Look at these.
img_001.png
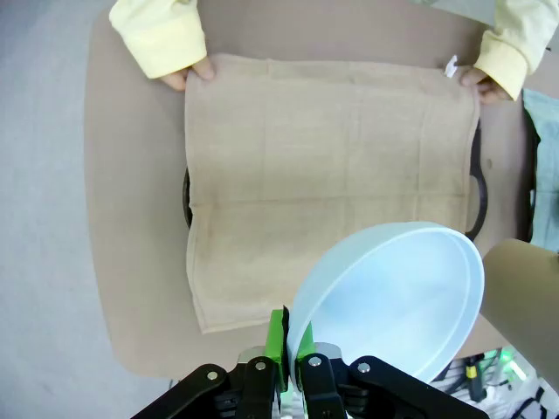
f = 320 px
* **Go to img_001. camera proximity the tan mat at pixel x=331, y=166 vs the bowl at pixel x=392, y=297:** The bowl.
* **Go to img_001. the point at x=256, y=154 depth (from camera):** 15.5 inches.
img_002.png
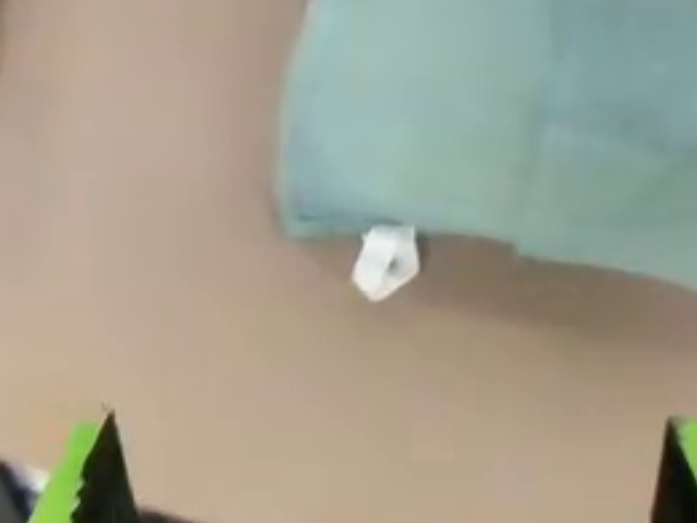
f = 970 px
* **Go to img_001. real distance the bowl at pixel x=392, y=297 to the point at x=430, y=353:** 1.8 inches.
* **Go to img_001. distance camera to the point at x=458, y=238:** 4.9 inches.
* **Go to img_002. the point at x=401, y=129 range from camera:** 12.3 inches.
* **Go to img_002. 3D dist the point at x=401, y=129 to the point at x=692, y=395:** 5.7 inches.
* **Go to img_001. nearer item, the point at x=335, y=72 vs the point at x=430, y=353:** The point at x=430, y=353.
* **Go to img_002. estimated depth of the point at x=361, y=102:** 12.2 inches.
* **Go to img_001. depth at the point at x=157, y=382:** 57.5 inches.
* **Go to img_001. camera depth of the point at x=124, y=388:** 57.5 inches.
